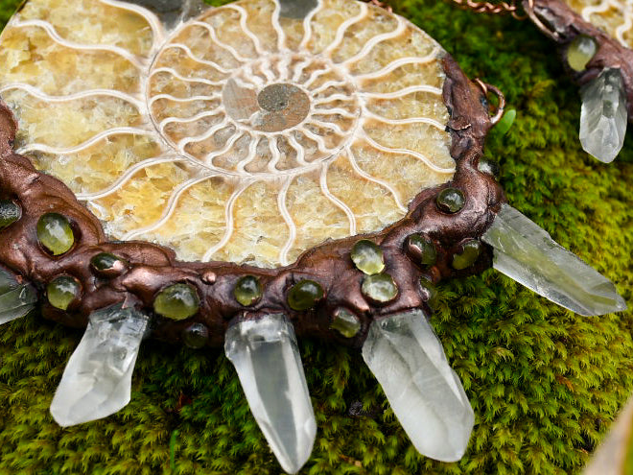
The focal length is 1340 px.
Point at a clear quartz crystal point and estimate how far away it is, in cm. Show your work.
Location: (273, 386)
Opposite edges: (251, 318), (301, 466)
Apparent size = sqrt((301 - 251)**2 + (466 - 318)**2) = 156 px
True size ~ 2.4 cm
Depth = focal length * true size / apparent size = 1340 * 2.4 / 156 = 20.6 cm
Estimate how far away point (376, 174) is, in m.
0.23
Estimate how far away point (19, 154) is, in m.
0.22
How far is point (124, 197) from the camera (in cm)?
21.9
